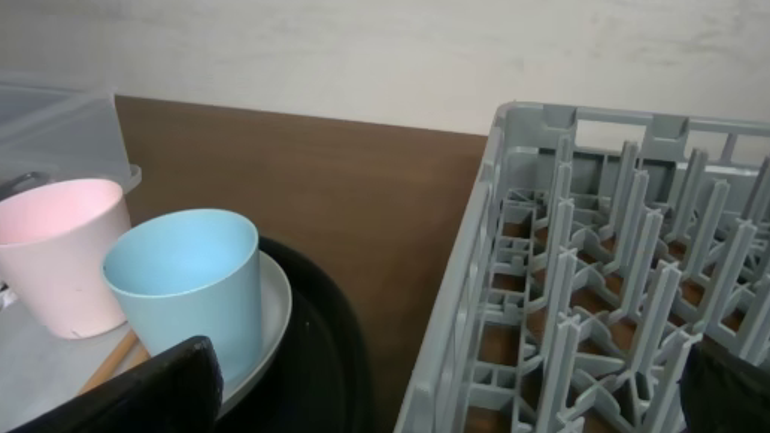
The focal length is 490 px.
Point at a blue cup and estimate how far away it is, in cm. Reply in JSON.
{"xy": [181, 263], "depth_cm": 28.8}
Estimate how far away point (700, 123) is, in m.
0.421
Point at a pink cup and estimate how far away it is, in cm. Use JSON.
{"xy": [23, 247], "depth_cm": 26.0}
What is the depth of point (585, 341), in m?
0.312
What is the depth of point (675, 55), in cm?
54.1
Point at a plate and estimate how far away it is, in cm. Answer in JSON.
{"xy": [275, 284], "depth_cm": 33.8}
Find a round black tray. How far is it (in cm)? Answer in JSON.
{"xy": [305, 412], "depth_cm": 27.1}
